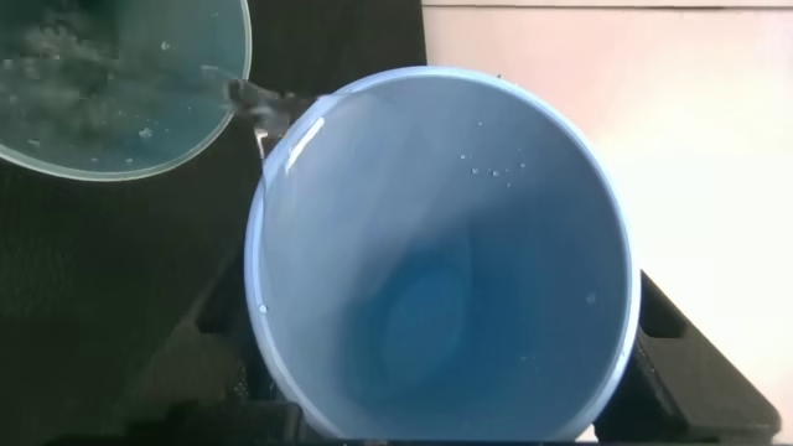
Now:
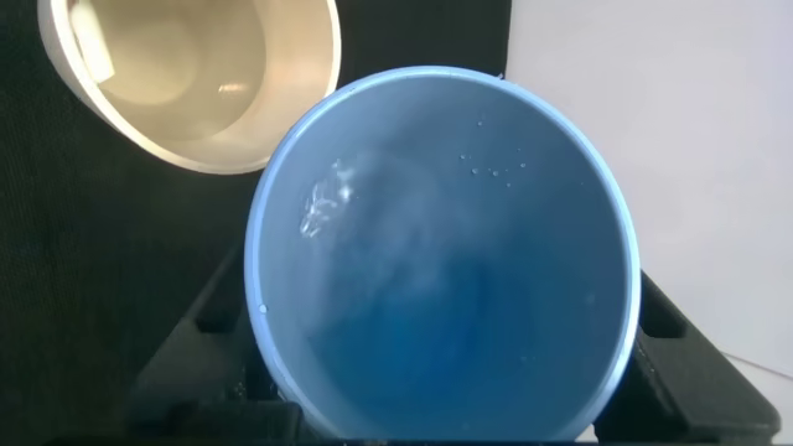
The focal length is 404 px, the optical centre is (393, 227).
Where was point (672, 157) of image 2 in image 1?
out of view
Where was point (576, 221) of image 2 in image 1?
on the gripper
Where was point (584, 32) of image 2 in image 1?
out of view
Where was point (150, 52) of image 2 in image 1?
out of view
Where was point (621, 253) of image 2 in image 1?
on the gripper
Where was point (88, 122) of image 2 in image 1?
out of view
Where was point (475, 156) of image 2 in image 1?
moved
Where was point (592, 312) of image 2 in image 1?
on the gripper
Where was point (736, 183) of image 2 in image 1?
out of view
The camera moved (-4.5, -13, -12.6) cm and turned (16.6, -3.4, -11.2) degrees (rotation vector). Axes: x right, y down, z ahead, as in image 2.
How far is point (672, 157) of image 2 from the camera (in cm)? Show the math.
Same point in image 1: out of view, so can't triangulate
Depth by eye ≈ 35.9 cm
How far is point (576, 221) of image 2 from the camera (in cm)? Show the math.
Same point in image 1: it moves with the camera, so can't triangulate
Depth by eye ≈ 8.8 cm
